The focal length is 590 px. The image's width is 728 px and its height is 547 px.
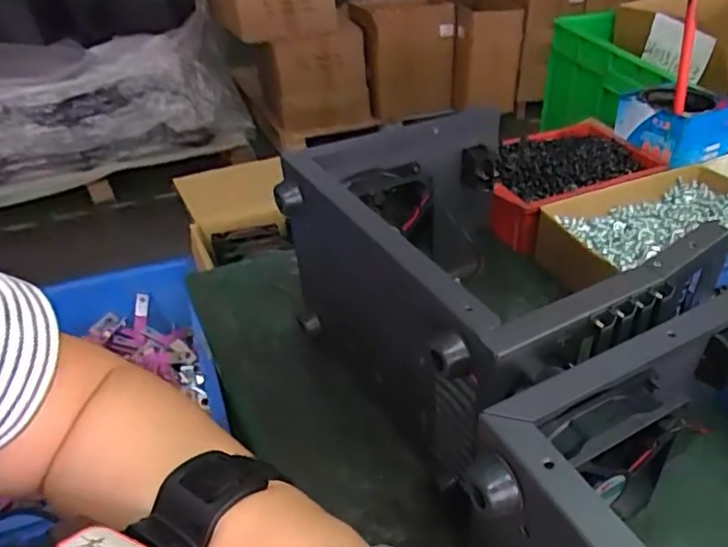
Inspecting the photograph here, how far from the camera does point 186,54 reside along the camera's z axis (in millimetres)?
2512

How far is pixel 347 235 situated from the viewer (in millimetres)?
351

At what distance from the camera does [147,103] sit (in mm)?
2448

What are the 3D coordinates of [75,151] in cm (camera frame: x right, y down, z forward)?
(-101.3, -41.8, 242.4)

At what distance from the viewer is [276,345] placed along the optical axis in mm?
480

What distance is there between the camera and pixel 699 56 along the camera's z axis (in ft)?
3.34

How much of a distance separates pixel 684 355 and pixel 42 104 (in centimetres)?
248.7

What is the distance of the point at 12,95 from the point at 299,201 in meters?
2.27

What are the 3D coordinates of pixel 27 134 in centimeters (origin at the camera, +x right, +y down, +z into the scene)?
(-114.6, -46.4, 238.1)

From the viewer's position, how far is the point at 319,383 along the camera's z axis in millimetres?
446

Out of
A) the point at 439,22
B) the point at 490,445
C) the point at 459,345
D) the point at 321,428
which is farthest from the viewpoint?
the point at 439,22

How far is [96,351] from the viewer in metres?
0.34

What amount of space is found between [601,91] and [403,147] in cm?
76.8

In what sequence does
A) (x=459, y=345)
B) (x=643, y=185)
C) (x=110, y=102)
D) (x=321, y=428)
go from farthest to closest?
(x=110, y=102)
(x=643, y=185)
(x=321, y=428)
(x=459, y=345)

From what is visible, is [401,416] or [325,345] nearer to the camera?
[401,416]

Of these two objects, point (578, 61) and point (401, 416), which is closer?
point (401, 416)

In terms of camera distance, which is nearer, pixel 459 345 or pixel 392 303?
pixel 459 345

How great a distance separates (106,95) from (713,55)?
2.08m

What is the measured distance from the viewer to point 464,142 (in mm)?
478

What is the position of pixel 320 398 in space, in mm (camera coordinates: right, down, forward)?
(-29, 94, 438)

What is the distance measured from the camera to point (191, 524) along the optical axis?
26.5cm

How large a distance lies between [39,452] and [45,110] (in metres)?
2.34

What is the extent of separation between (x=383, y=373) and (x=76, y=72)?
236.4cm
